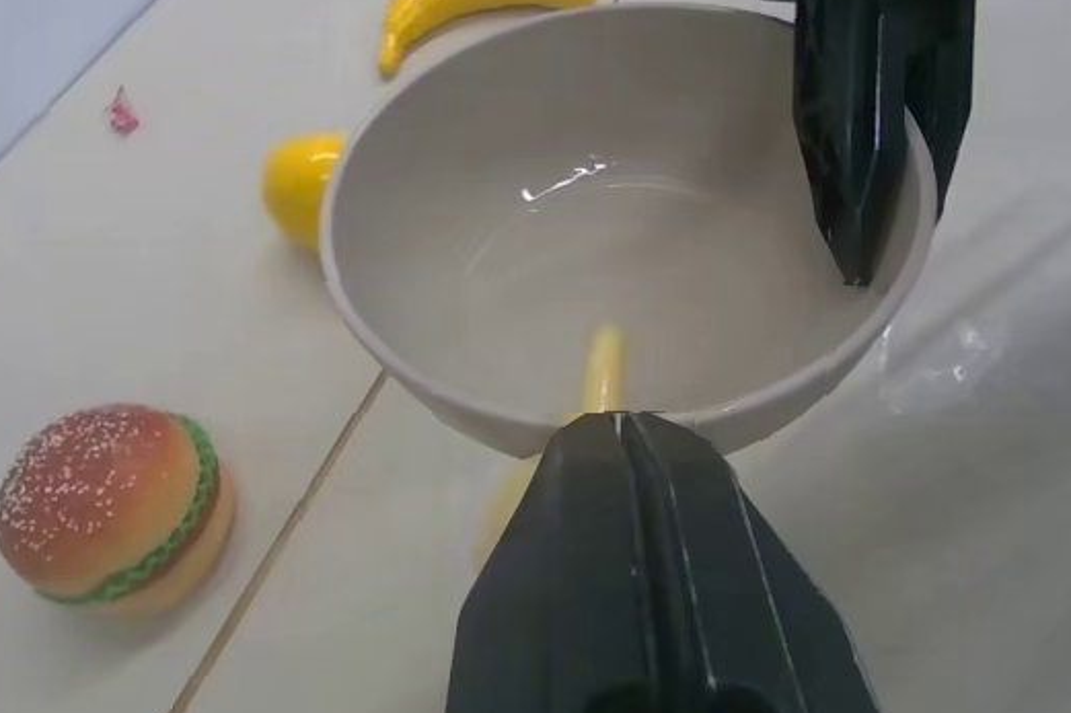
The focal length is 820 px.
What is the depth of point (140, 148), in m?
0.522
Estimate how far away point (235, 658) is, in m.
0.319
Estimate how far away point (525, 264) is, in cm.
19.9
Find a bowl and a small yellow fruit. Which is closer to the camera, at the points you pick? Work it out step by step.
Bowl: pixel (593, 169), depth ~ 21.1 cm
Small yellow fruit: pixel (297, 175), depth ~ 37.5 cm
Depths: 21.1 < 37.5
Answer: bowl
